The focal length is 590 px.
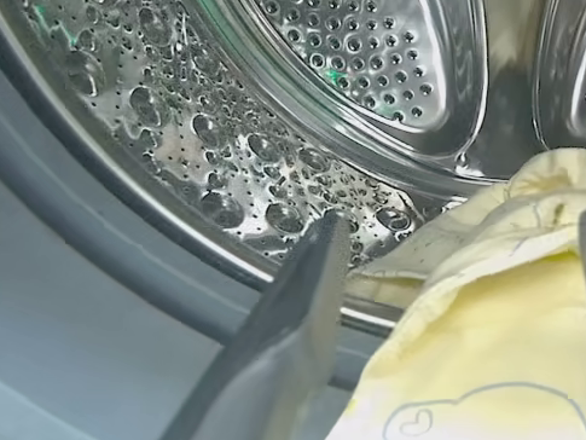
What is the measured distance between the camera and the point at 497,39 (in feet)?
1.339

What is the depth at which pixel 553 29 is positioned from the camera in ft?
1.283

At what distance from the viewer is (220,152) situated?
0.407 metres

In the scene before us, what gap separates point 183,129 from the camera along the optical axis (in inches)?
15.60

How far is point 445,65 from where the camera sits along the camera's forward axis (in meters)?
0.436

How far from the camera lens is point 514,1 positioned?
1.281 feet

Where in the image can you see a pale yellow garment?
(514, 270)

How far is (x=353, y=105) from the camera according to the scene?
480 millimetres

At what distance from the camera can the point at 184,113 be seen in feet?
1.321
